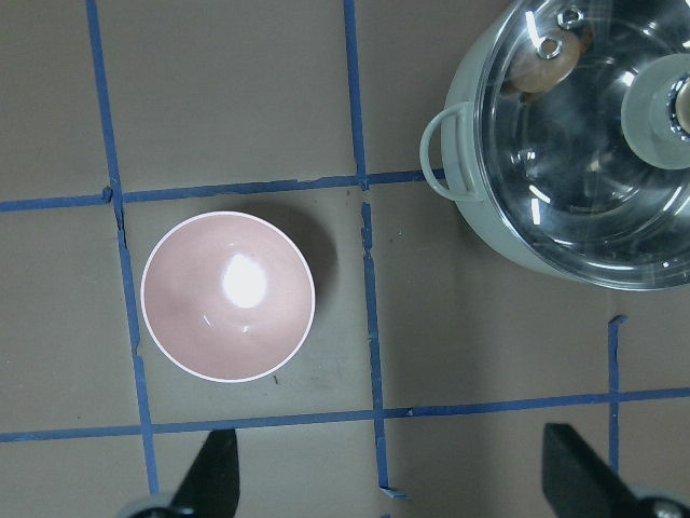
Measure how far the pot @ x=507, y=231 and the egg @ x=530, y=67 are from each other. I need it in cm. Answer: 14.0 centimetres
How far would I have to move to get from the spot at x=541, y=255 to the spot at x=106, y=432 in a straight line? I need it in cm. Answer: 45.7 centimetres
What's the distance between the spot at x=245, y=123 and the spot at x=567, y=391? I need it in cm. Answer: 41.3 centimetres
